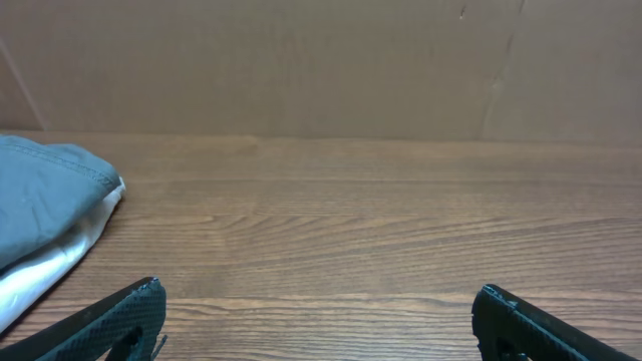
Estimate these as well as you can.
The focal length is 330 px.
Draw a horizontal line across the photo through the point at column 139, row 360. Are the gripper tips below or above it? The gripper tips appear above the point at column 139, row 360 in the photo.
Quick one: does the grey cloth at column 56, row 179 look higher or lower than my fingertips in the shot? The grey cloth at column 56, row 179 is higher in the shot.
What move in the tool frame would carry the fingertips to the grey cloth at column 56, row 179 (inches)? Move 9.6 in to the left, 2.2 in down and 7.7 in forward.
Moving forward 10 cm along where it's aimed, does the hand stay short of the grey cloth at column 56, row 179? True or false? True
